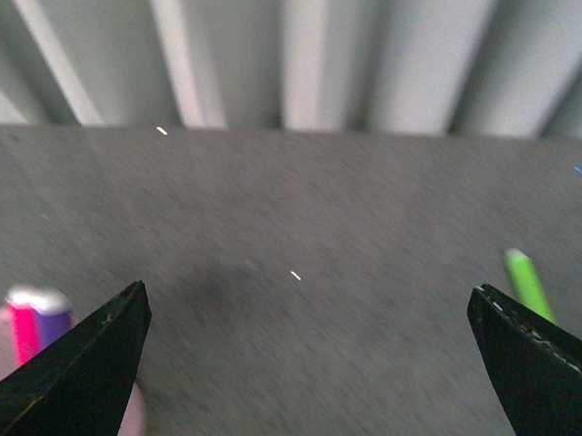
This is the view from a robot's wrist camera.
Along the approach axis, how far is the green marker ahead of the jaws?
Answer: around 0.167 m
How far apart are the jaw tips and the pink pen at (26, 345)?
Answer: around 0.164 m
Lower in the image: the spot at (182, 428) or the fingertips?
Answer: the spot at (182, 428)
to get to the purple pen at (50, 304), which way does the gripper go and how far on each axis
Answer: 0.115 m left; 0.067 m down; 0.064 m forward
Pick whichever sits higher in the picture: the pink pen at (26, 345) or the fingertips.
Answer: the fingertips
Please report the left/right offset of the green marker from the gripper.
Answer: 0.198 m right
